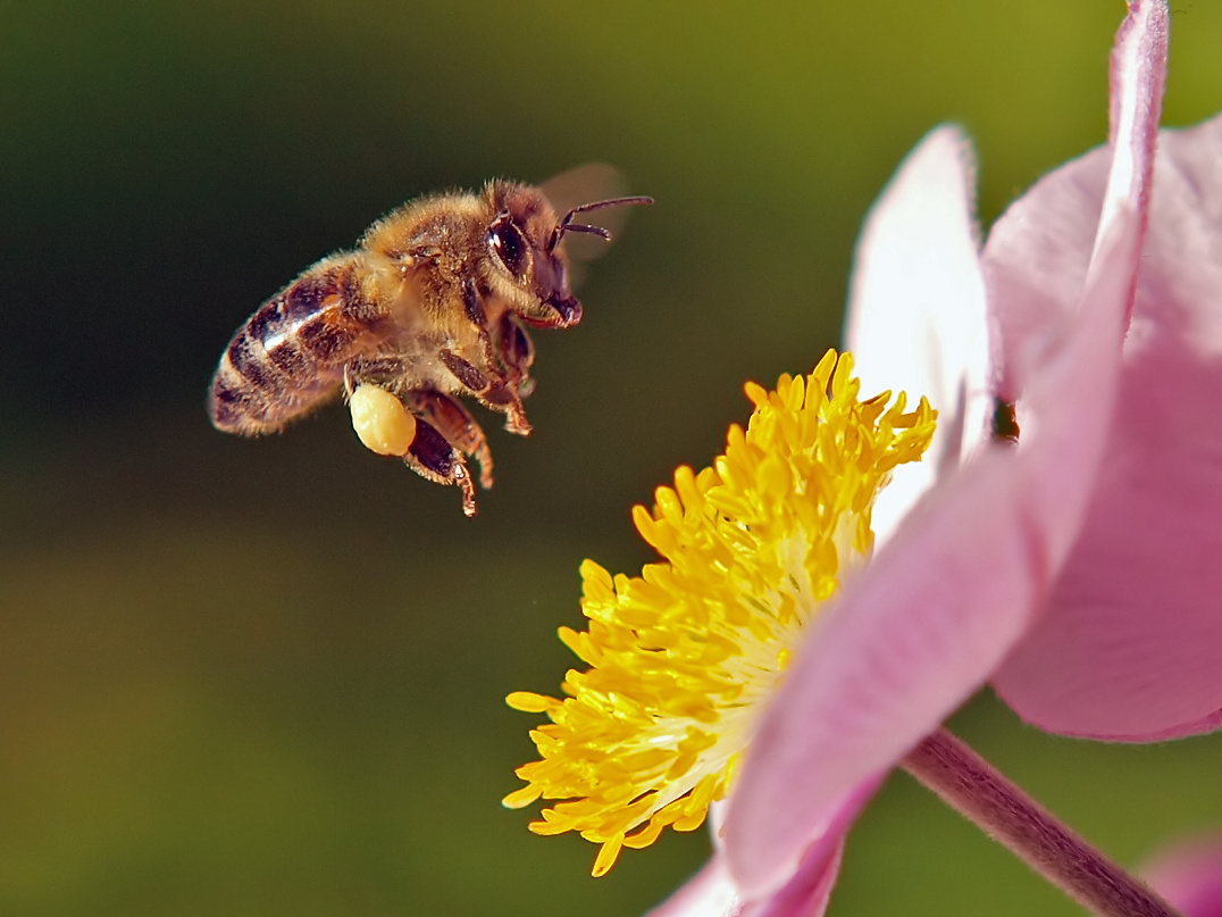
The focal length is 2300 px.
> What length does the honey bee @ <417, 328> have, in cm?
Approx. 1.6 cm
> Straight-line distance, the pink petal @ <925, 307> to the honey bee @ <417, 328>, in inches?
Approx. 0.6 in
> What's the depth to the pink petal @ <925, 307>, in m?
Approx. 0.070 m
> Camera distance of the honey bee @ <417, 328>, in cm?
Approx. 7.4 cm
